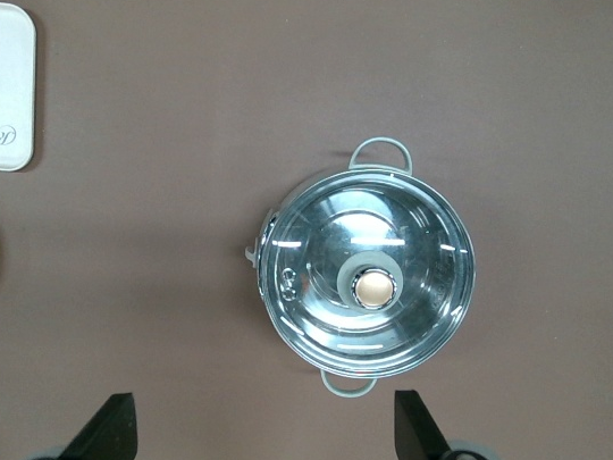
- Depth order question: does pixel (355, 340) come after pixel (532, 375) going away from the camera? Reply YES or NO.
- NO.
- Compute the norm of the vector from pixel (190, 211) to pixel (300, 114). [m]
- About 0.205 m.
- From the camera, how far is pixel (505, 247)? [m]
- About 0.625 m.
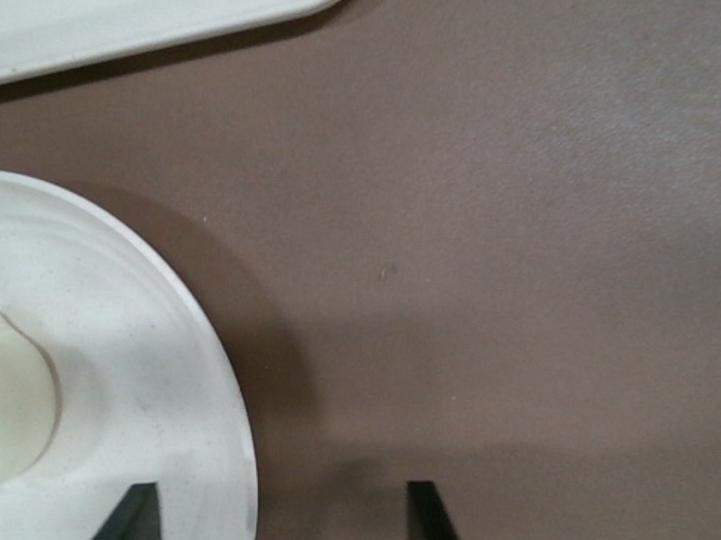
- Compute the norm of the vector from pixel (589, 466) to pixel (641, 339). [m]
- About 0.042 m.
- From the camera, how far is pixel (183, 397)? [m]
- About 0.189 m.
